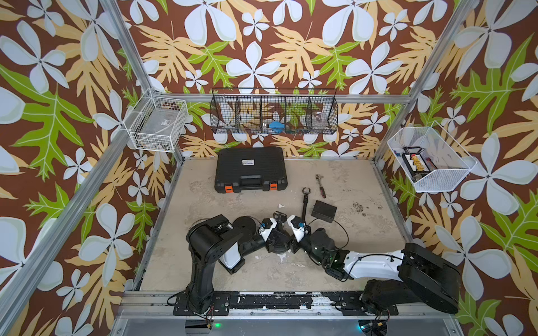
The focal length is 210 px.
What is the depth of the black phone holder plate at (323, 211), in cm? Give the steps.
Endpoints: (312, 207), (334, 215)
Physical size ~ 10.5 cm
Size in pixels = sqrt((334 - 312)**2 + (215 - 207)**2) = 23 px
Distance from the camera = focal length * physical size / size in pixels = 210 * 10.5 / 23 = 95.9 cm
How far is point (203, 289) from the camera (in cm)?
62.1
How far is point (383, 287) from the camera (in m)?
0.613
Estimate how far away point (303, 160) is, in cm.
124.0
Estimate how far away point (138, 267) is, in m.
0.878
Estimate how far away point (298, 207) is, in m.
1.019
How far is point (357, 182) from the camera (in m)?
1.132
